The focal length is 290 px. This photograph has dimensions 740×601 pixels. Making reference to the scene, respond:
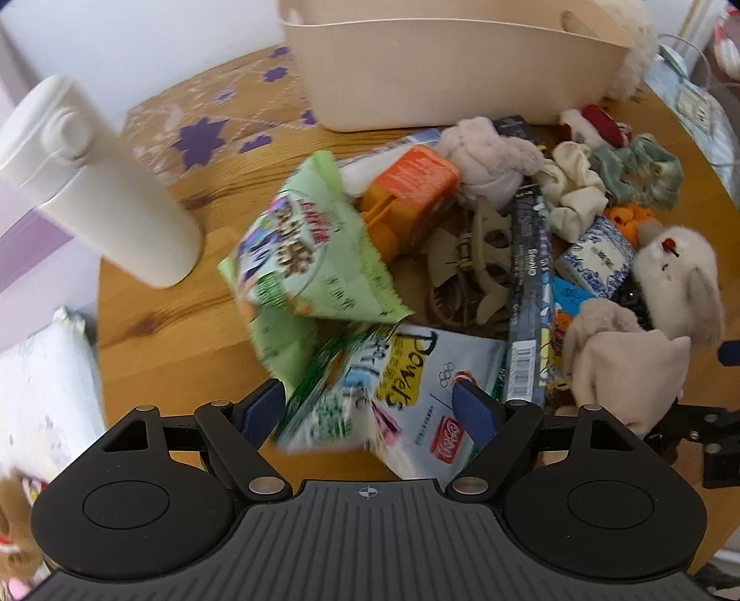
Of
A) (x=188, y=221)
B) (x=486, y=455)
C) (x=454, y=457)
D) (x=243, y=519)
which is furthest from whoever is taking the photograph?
(x=188, y=221)

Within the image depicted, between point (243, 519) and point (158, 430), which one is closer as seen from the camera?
point (243, 519)

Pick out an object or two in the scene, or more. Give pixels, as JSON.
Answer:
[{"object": "white snack bag", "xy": [416, 398]}]

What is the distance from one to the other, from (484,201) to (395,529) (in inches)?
7.62

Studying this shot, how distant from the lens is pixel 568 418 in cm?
7.5

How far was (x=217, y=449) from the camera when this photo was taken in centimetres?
6.3

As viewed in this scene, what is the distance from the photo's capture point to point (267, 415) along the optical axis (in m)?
0.105

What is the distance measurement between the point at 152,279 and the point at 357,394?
18.4 cm

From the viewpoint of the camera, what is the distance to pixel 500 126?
198 millimetres

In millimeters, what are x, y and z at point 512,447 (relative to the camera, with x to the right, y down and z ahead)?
(40, 39, 65)

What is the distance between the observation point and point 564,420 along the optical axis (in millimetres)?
75

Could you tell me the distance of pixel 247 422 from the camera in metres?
0.088

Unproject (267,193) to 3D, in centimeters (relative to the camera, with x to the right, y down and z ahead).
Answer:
(-8.3, -9.2, 20.8)

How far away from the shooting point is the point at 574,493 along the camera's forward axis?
0.041 m

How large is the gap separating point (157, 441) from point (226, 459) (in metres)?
0.025

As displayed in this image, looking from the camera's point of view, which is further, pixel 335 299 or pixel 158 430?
pixel 335 299

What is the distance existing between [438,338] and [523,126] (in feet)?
0.708

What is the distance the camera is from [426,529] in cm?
4.3
